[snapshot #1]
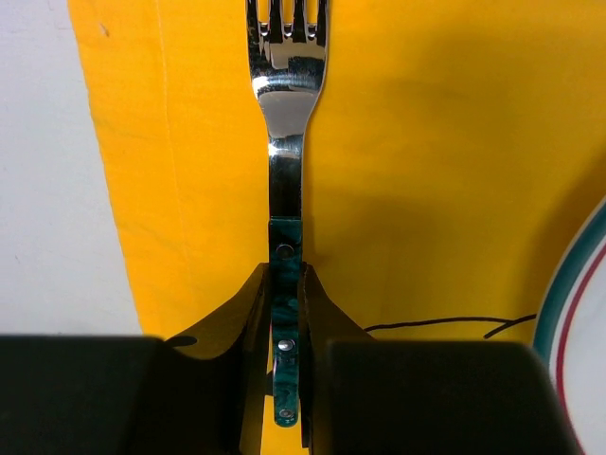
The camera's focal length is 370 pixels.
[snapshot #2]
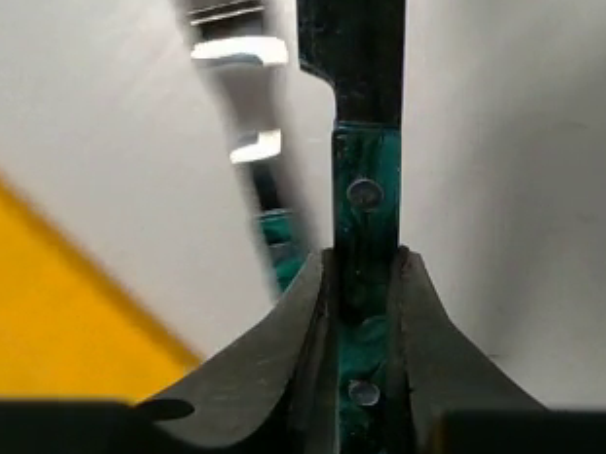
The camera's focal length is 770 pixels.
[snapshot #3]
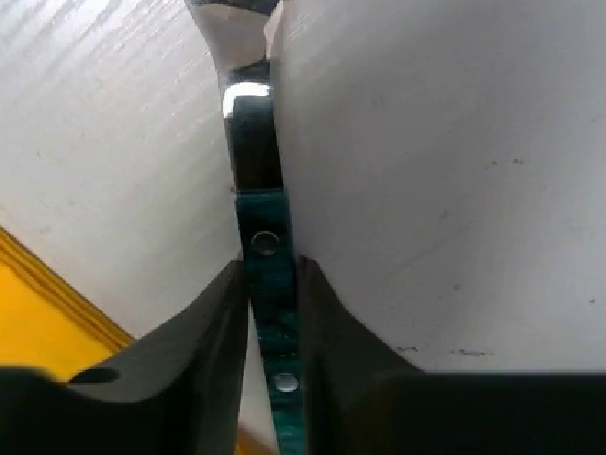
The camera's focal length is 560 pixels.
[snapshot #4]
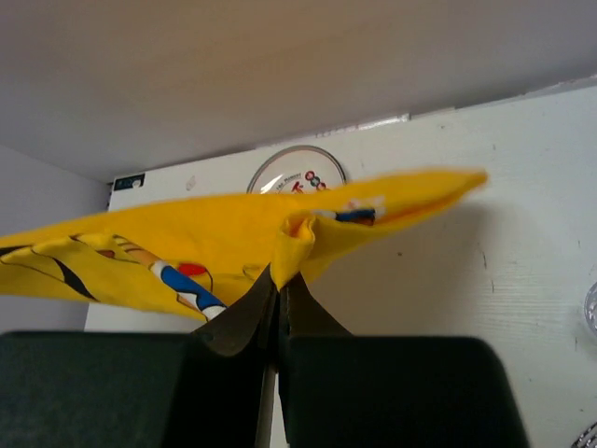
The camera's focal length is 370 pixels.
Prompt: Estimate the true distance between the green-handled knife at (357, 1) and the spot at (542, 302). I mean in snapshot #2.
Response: around 0.140 m

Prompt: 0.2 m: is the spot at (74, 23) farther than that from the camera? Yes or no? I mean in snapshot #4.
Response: yes

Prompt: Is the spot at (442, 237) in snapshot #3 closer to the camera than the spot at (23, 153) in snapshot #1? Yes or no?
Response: yes

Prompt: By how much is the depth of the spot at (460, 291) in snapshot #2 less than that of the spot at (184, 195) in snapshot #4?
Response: 0.550 m

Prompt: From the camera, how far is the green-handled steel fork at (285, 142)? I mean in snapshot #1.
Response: around 0.123 m

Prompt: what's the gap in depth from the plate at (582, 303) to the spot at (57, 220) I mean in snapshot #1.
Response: around 0.104 m

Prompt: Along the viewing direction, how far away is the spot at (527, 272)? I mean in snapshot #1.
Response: around 0.113 m

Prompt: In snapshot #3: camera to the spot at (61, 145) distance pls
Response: around 0.132 m

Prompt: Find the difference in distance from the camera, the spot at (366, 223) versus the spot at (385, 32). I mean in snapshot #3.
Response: around 0.022 m

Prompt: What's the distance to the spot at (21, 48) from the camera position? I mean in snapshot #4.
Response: around 0.494 m

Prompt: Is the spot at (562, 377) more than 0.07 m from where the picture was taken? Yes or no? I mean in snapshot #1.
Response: yes

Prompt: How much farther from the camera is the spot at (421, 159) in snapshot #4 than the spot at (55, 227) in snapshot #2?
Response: 0.303 m

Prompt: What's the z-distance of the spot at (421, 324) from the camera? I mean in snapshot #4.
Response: around 0.496 m

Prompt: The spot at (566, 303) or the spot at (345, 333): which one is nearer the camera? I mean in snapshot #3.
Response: the spot at (345, 333)

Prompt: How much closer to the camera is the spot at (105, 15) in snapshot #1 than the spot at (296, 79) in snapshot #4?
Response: 0.396 m

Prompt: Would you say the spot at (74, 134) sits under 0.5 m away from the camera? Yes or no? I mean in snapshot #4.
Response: no

